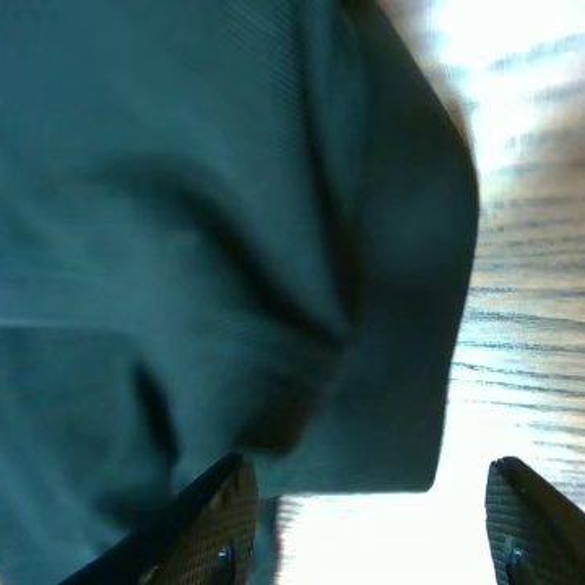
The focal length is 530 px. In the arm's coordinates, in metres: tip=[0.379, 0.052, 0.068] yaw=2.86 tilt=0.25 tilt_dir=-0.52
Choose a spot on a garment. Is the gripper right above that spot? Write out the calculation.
Garment: at (166, 208)
Spot straight below the gripper: (427, 320)
Gap right in the picture ≈ -0.079 m
Gap up in the picture ≈ 0.031 m
Picture right, in the arm's axes = (cos(yaw), sin(yaw)) = (cos(2.86), sin(2.86)) = (-0.961, 0.278)
Picture up, in the arm's axes = (-sin(yaw), cos(yaw)) = (-0.278, -0.961)
Move = gap right × picture right + gap up × picture up = -0.079 × (-0.961, 0.278) + 0.031 × (-0.278, -0.961) = (0.067, -0.052) m
Target = tip + move = (0.379, 0.052) + (0.067, -0.052) = (0.446, 0.000) m
Length of the move = √(0.067² + (-0.052)²) = 0.085 m
Lined up (within 0.02 m)? 0.085 ≥ 0.02, so no
